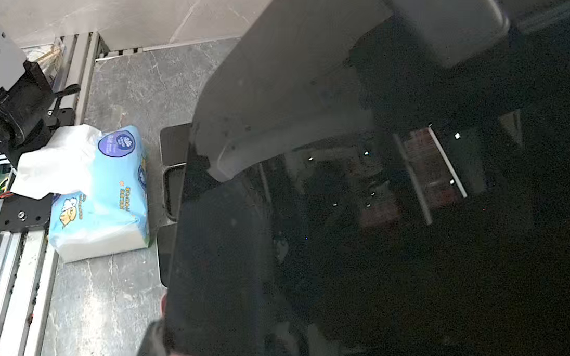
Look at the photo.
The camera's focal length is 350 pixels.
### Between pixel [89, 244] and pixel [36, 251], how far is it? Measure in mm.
86 millimeters

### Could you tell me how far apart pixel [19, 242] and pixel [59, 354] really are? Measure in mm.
140 millimeters

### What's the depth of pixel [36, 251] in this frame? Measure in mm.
360 millimeters

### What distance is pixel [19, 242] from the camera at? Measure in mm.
363 millimeters

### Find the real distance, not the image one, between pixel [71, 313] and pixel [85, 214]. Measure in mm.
96 millimeters

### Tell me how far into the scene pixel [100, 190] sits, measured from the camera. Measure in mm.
341 millimeters

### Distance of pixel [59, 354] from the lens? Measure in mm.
313 millimeters

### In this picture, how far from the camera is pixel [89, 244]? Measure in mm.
341 millimeters

